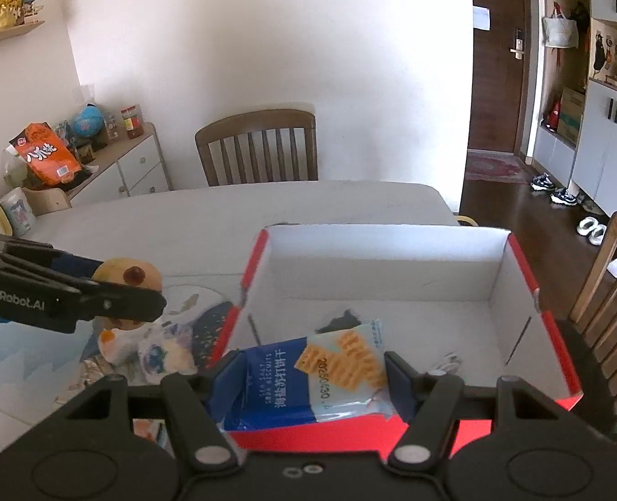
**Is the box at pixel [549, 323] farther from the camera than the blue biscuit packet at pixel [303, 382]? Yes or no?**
Yes

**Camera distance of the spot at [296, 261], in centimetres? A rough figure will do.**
36 cm

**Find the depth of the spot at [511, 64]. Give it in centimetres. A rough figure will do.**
194 cm

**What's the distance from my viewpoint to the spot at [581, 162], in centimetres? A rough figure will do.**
150 cm

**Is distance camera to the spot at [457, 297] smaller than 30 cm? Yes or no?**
No

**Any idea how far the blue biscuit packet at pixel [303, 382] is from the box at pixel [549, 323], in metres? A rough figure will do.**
0.22 m

